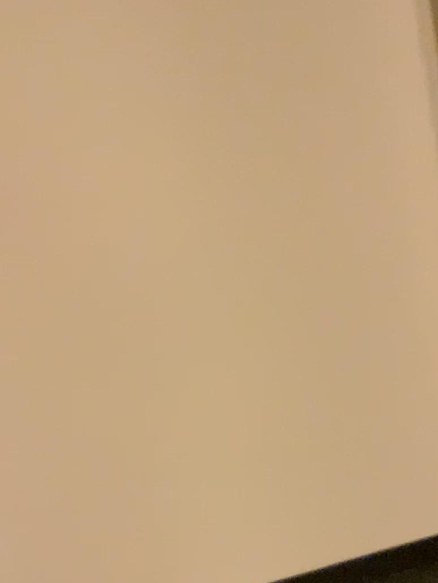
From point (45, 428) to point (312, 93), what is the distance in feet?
4.06

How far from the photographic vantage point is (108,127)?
2.58m

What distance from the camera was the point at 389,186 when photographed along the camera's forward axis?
275cm

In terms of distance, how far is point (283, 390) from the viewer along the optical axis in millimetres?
2775

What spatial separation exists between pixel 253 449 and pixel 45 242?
2.88 feet

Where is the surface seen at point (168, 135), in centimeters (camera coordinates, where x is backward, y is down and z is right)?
(-262, -43, -14)

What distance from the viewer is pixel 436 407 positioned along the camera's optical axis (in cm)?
287

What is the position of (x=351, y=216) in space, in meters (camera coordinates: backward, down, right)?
(-2.75, -0.22, 0.39)

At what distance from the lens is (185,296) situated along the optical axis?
2684mm

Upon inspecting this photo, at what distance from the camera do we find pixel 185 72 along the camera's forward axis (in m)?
2.60

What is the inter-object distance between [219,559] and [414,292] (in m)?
1.03

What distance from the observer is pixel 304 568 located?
2861 millimetres

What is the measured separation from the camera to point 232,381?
2.74 meters

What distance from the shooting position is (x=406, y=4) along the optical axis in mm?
2706

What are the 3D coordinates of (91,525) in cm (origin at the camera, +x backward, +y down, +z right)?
(-271, 71, -38)

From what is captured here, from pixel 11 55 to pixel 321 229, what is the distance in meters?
0.99
